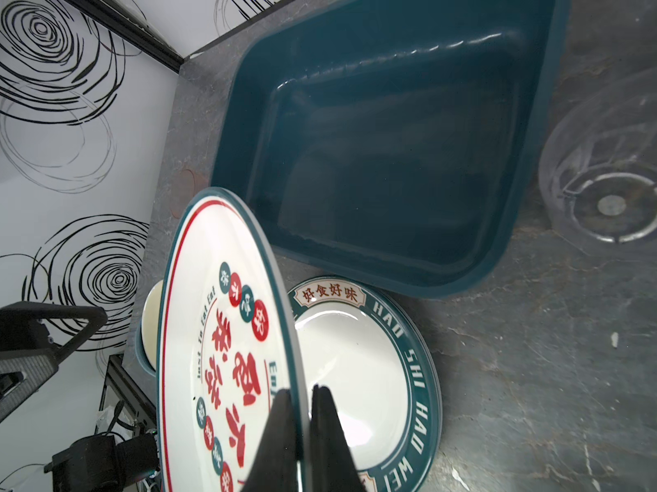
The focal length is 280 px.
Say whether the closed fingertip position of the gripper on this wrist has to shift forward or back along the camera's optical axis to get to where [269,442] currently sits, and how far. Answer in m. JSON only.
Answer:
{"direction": "back", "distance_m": 0.026}

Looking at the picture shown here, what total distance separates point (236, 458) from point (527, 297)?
23.1cm

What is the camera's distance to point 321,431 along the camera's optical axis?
0.072 meters

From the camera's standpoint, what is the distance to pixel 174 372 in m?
0.203

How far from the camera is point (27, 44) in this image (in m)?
0.476

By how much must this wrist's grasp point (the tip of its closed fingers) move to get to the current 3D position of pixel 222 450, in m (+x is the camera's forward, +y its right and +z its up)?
(0.059, -0.050, -0.060)

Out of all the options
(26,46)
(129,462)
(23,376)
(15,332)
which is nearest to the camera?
(23,376)

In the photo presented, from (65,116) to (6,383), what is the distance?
0.613 meters

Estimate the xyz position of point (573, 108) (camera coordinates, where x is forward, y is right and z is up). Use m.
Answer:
(0.233, 0.186, 0.099)

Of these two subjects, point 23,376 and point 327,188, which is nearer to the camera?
point 23,376

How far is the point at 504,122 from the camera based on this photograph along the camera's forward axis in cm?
25.2

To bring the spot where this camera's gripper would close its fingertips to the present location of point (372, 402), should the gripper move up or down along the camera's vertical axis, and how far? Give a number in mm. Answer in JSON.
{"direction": "down", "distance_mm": 91}

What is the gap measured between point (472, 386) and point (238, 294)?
21.1cm

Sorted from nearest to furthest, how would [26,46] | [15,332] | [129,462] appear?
[15,332] → [129,462] → [26,46]

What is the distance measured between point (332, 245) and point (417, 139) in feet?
0.458

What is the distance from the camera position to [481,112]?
26.2cm

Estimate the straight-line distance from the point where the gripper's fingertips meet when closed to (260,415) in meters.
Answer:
0.042

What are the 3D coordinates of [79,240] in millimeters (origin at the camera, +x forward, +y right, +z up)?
(579, -578, 12)

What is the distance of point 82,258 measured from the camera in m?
0.587

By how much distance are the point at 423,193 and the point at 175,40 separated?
0.728 m

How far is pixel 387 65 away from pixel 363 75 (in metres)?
0.030

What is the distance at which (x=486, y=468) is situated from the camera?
231 mm

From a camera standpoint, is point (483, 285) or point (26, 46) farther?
point (26, 46)

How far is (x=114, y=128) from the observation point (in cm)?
60.6

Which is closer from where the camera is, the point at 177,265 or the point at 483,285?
the point at 177,265

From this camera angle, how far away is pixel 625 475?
194 millimetres

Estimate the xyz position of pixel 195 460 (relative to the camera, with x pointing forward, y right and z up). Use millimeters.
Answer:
(178, -90, -136)
